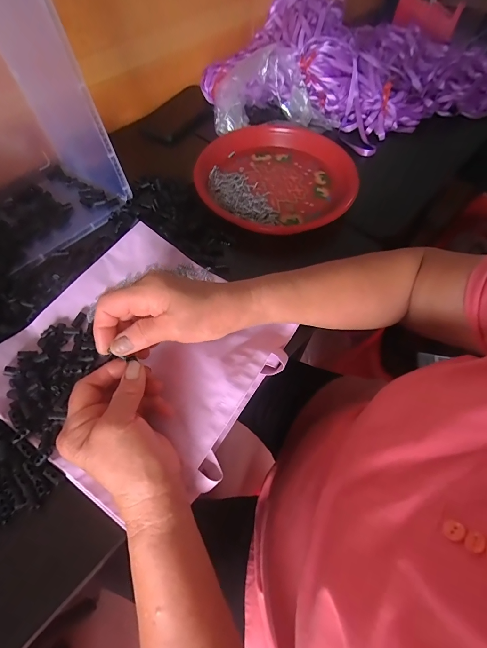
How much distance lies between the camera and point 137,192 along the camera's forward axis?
0.458m

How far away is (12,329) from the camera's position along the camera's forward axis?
1.127 ft

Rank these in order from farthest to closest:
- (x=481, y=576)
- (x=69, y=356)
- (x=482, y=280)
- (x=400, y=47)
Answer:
(x=400, y=47)
(x=69, y=356)
(x=482, y=280)
(x=481, y=576)

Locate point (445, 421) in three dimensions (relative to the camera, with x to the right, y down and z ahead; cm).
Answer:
(14.4, 6.9, 22.7)

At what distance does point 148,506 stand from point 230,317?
155 millimetres

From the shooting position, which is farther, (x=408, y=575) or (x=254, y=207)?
(x=254, y=207)

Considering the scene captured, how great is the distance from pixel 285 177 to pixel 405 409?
390 millimetres

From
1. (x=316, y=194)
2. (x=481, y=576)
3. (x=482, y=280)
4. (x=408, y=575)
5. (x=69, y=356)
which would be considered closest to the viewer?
(x=481, y=576)

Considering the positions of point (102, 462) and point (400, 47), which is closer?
point (102, 462)

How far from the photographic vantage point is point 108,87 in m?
0.513

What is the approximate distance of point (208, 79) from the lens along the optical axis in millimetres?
552

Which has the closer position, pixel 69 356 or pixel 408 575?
pixel 408 575

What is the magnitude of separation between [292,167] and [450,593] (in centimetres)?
52.4

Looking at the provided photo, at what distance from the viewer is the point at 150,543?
0.740 ft

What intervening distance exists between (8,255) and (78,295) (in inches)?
5.09

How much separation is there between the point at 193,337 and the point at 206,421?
0.089 m

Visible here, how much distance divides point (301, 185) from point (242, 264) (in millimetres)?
167

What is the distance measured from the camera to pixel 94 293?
37.6 cm

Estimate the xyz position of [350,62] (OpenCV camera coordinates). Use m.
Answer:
(0.175, -0.430, 0.524)

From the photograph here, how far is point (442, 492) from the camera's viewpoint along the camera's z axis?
206mm

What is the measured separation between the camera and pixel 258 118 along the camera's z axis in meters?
0.558

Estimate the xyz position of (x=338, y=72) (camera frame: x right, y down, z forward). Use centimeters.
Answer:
(15.6, -41.2, 52.2)

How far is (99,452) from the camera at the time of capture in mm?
232
